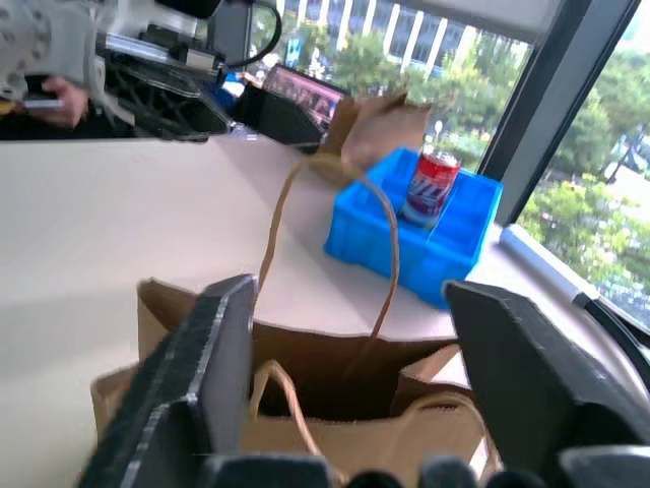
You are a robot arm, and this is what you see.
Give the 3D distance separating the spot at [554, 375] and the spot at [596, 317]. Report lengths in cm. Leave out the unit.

55.9

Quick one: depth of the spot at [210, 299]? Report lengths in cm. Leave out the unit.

8.0

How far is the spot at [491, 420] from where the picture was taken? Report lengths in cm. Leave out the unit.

8.3

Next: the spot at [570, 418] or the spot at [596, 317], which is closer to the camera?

spot at [570, 418]

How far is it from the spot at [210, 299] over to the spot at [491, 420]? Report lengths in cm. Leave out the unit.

6.3

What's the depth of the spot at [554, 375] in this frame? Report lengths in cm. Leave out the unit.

6.5

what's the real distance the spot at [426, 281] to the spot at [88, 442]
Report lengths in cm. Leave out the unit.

36.5

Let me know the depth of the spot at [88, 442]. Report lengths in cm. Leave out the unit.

28.5

